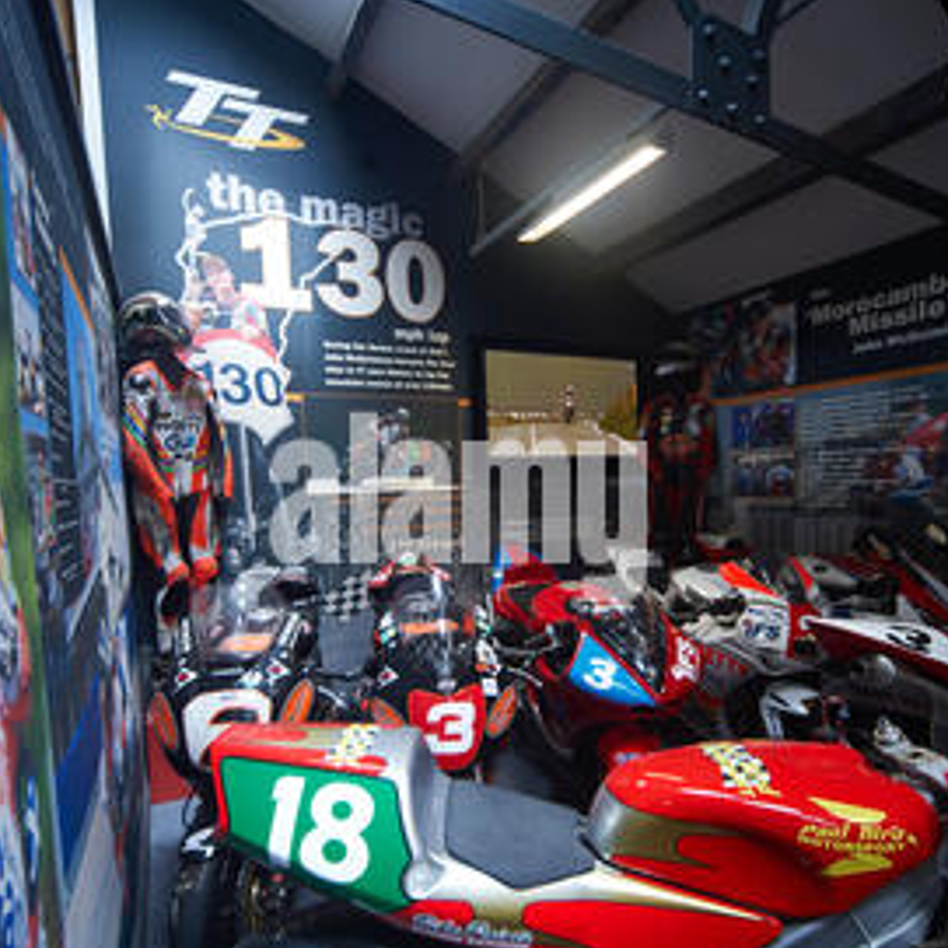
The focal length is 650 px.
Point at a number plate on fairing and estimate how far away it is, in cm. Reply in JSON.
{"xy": [320, 827], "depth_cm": 105.1}
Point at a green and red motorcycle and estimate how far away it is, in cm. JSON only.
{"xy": [676, 893], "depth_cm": 106.6}
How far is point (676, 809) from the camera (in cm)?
107.1
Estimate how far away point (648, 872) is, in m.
1.078
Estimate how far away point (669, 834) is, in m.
1.074
